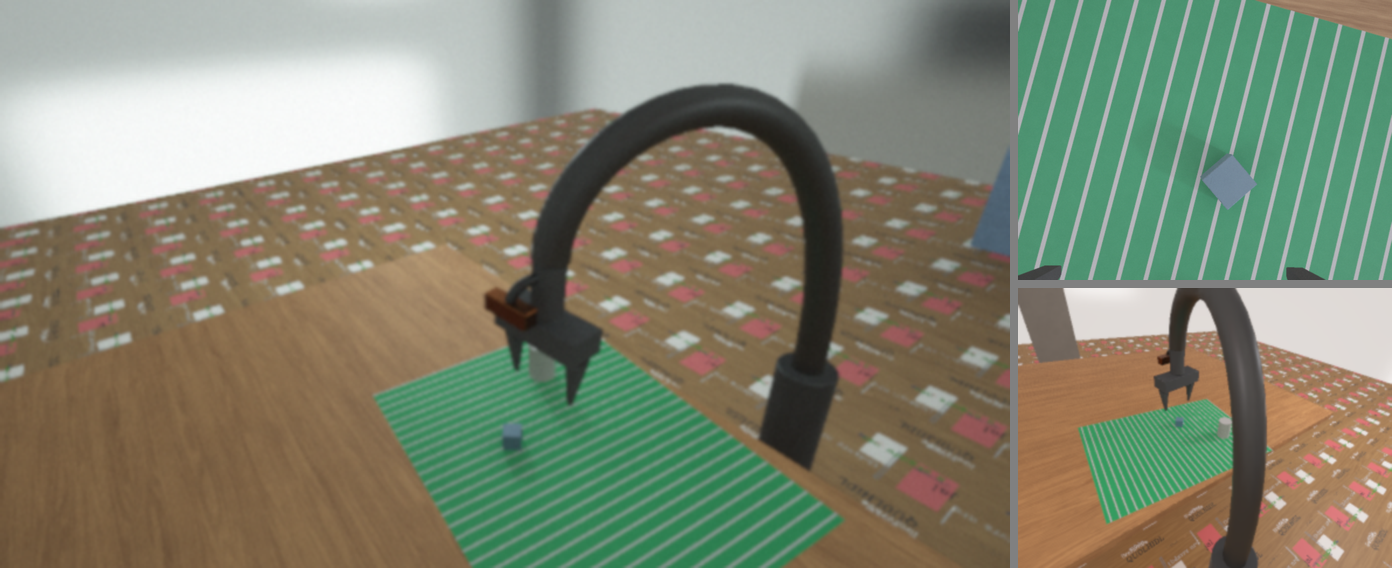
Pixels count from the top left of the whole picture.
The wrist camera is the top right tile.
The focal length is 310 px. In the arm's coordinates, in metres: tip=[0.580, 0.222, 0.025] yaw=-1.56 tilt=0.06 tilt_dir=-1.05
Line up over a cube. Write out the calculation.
Cube: pixel (1228, 180)
Where the gripper would land: (1179, 213)
Error right in the picture ≈ 0.032 m
Error up in the picture ≈ 0.028 m
Picture right, in the arm's axes = (cos(yaw), sin(yaw)) = (cos(-1.56), sin(-1.56)) = (0.011, -1.000)
Picture up, in the arm's axes = (-sin(yaw), cos(yaw)) = (1.000, 0.011)
Move = error right * picture right + error up * picture up = 0.032 * (0.011, -1.000) + 0.028 * (1.000, 0.011) = (0.028, -0.032) m
Goal = tip + move = (0.580, 0.222) + (0.028, -0.032) = (0.608, 0.190) m
Distance to move = sqrt(0.028^2 + (-0.032)^2) = 0.043 m
Already lined up (within 0.02 m)? 0.043 >= 0.02, so no
